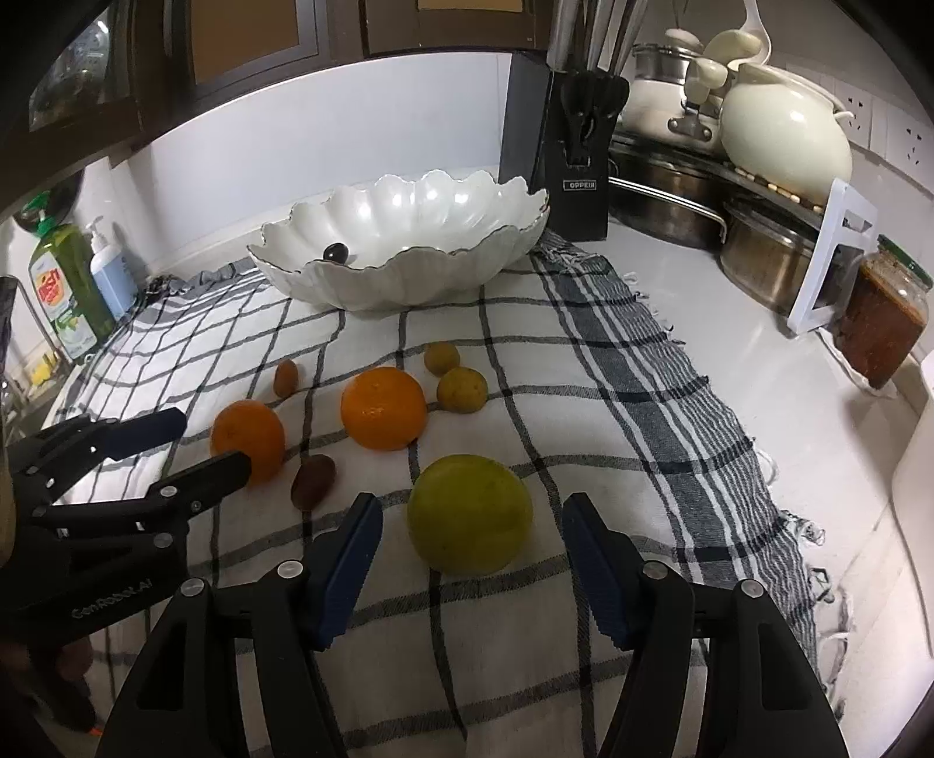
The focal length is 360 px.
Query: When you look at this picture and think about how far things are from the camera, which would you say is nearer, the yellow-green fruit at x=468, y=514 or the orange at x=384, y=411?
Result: yellow-green fruit
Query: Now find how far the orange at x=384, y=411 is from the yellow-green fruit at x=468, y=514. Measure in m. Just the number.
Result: 0.074
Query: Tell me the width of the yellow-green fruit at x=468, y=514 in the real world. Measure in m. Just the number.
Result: 0.046
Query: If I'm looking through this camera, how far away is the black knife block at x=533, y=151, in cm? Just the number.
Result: 31.1
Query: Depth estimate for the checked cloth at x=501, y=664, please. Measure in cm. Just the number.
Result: 11.3
